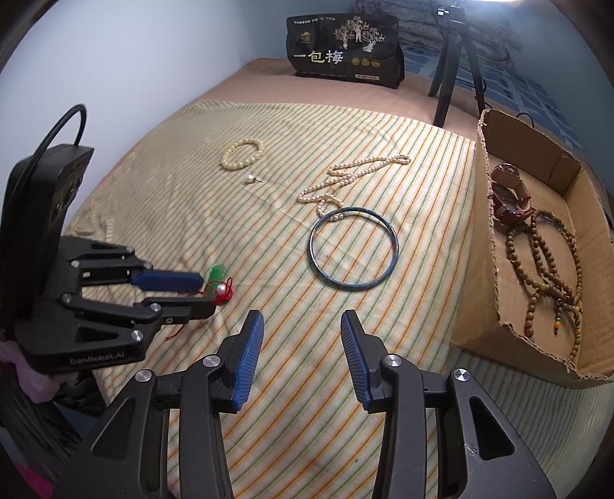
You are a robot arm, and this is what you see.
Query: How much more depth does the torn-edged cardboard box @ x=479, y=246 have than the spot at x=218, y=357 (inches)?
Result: Approx. 2 in.
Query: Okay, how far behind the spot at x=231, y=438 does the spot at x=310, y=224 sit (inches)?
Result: Approx. 3 in.
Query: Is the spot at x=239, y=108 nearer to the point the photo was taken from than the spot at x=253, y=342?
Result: No.
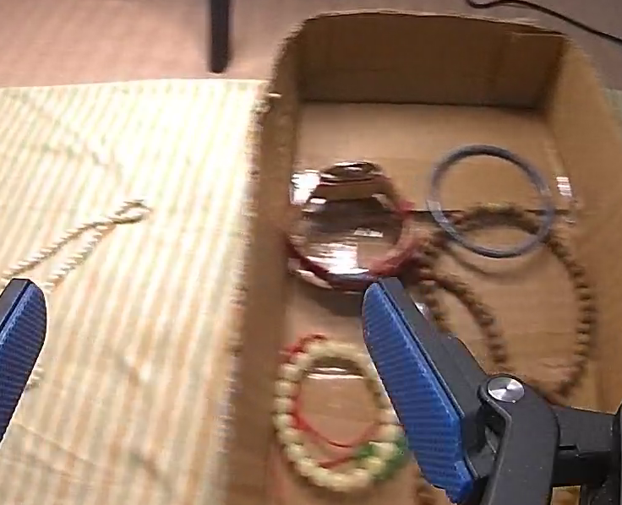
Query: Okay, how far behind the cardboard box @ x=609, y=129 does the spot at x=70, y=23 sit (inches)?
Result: Approx. 5 in.
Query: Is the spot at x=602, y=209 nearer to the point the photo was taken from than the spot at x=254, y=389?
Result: No.
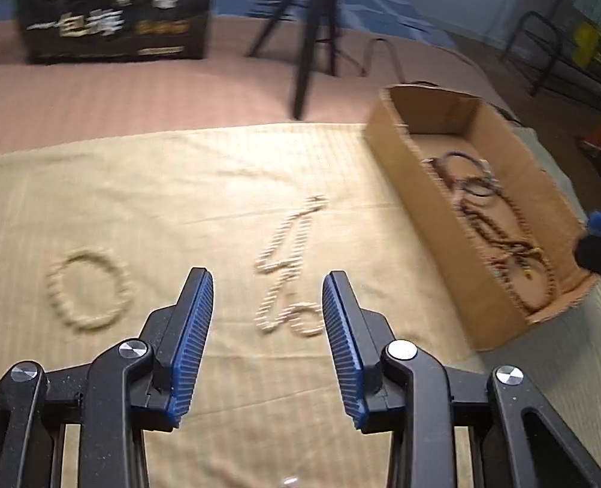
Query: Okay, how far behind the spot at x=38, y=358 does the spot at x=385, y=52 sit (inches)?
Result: Approx. 14 in.
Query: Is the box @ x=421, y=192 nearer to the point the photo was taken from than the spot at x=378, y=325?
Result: No.
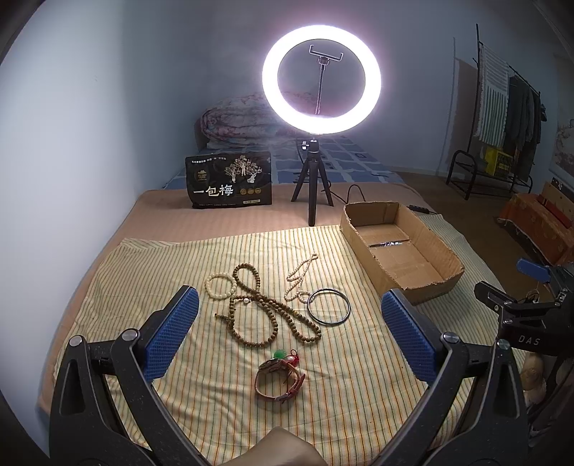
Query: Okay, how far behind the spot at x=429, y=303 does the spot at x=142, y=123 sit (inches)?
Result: Approx. 10 in.
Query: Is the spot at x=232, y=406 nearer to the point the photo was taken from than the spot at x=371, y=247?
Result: Yes.
